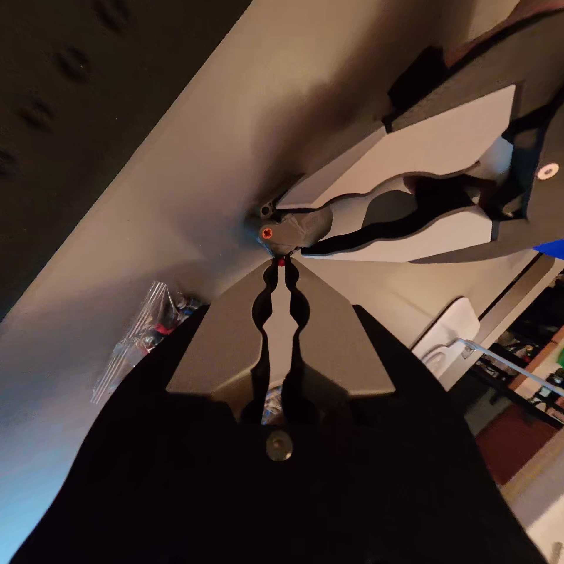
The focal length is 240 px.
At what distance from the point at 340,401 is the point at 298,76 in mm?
159

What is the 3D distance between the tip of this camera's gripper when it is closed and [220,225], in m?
0.044

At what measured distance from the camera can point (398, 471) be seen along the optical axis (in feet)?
0.151

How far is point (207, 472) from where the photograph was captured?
1.79 inches

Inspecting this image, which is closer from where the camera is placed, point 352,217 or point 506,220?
point 506,220

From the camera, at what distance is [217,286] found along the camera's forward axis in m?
0.163

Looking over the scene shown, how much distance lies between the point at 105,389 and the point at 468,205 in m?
0.237

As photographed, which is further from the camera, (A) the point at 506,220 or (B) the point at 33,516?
(B) the point at 33,516

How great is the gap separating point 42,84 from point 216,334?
0.103m

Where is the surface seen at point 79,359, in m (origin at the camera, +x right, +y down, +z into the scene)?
(-0.122, 0.047, 0.143)

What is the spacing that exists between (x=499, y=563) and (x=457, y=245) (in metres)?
0.128

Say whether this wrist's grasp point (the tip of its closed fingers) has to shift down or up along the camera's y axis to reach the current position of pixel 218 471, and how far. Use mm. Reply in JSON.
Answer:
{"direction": "down", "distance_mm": 51}

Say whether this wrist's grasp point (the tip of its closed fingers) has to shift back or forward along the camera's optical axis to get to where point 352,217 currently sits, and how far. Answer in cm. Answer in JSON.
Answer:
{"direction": "forward", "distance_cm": 3.8}

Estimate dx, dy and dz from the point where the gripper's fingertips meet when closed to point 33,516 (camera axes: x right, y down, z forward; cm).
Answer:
(-18.7, 19.1, 2.5)

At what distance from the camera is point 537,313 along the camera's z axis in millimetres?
1539

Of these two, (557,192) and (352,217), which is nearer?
(557,192)

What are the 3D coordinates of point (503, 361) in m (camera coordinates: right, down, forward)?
(0.316, 0.113, 0.337)

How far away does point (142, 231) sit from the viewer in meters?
0.129

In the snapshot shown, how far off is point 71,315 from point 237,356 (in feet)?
0.387

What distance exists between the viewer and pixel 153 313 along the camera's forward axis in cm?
15.0

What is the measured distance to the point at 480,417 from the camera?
1080 millimetres

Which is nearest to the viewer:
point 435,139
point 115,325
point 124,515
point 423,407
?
point 124,515

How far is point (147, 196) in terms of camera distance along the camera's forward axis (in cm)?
12.3

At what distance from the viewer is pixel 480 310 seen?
0.401 m

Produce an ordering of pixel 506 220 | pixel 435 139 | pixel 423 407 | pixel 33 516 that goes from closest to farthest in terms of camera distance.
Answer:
pixel 423 407
pixel 435 139
pixel 506 220
pixel 33 516

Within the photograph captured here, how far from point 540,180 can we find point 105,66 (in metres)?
0.174

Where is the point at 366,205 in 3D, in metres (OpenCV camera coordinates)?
(0.068, -0.061, 0.191)
